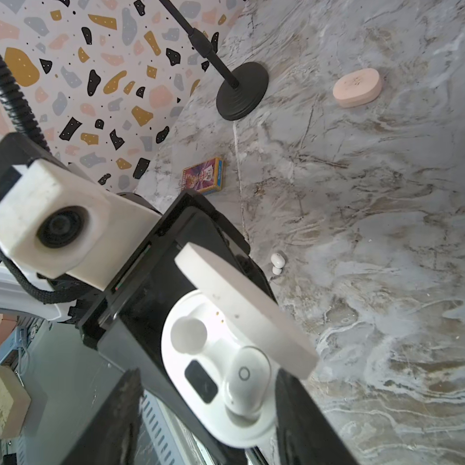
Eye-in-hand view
### Hey, is the hand aimed at the open charging case near 178,355 to within about 4 cm? Write 1 for yes and 0 for no.
1

### would 4 cm of forward travel leave the gripper short of the open charging case near 178,355
Write 1 for yes and 0 for no.
0

